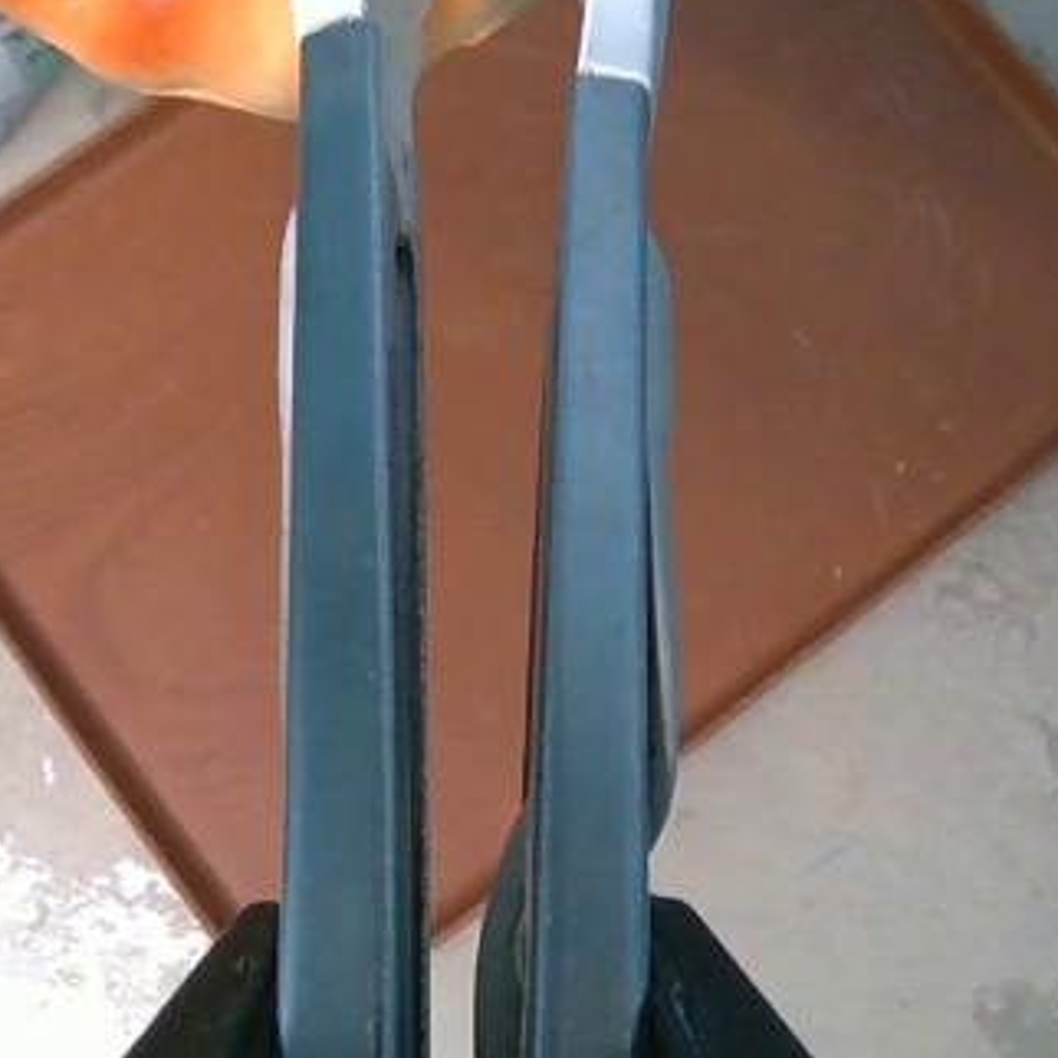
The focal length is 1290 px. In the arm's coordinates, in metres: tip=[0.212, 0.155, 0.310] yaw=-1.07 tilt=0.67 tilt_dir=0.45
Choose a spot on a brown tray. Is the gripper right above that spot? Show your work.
Brown tray: at (924, 274)
Where the gripper would land: (467, 966)
Gap right in the picture ≈ 0.164 m
Gap up in the picture ≈ 0.174 m
Picture right, in the arm's axes = (cos(yaw), sin(yaw)) = (cos(-1.07), sin(-1.07)) = (0.480, -0.877)
Picture up, in the arm's axes = (-sin(yaw), cos(yaw)) = (0.877, 0.480)
Move = gap right × picture right + gap up × picture up = 0.164 × (0.480, -0.877) + 0.174 × (0.877, 0.480) = (0.231, -0.060) m
New position = tip + move = (0.212, 0.155) + (0.231, -0.060) = (0.443, 0.095) m
Length of the move = √(0.231² + (-0.060)²) = 0.239 m
Lined up (within 0.02 m)? 0.239 ≥ 0.02, so no
